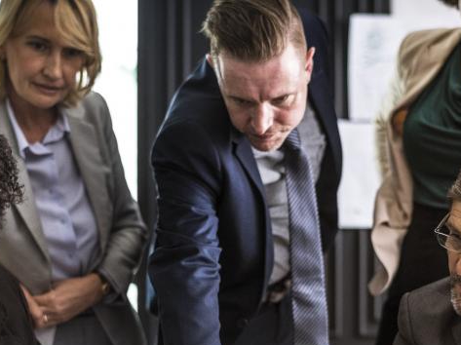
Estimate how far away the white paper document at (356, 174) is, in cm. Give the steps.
Edge pixels: (359, 122), (358, 228)
True size: about 28.8 cm
Size in pixels = sqrt((359 - 358)^2 + (228 - 122)^2) = 106 px
Focal length: about 1460 px
Distance from the camera = focal length * true size / size in pixels = 1460 * 28.8 / 106 = 396.7 cm
